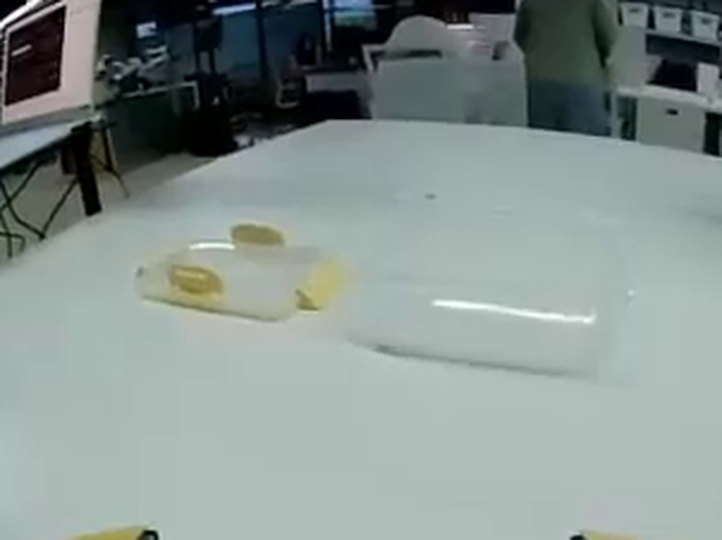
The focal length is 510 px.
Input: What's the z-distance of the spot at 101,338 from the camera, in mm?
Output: approx. 382 millimeters
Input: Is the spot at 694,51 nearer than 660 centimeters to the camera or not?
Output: yep
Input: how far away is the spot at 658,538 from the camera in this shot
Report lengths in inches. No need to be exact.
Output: approx. 7 inches
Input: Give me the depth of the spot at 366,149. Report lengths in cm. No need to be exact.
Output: approx. 95 centimeters
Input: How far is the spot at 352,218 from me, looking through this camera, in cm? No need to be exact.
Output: approx. 59 centimeters
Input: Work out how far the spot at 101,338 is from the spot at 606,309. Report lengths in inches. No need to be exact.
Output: approx. 16 inches
